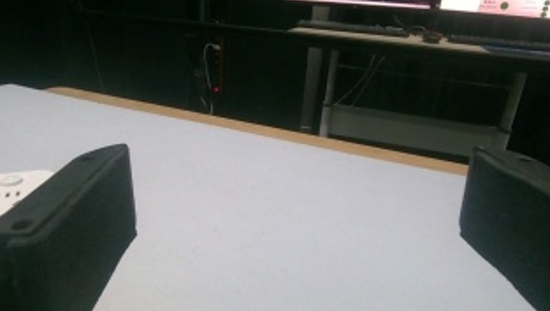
Can you see whether pixel (181, 155) or pixel (282, 65) is farther from the camera? pixel (282, 65)
Can you see whether pixel (27, 164) or pixel (271, 72) is farther from the camera? pixel (271, 72)
Can you see whether pixel (79, 58) or pixel (406, 180) is farther from the camera? pixel (79, 58)
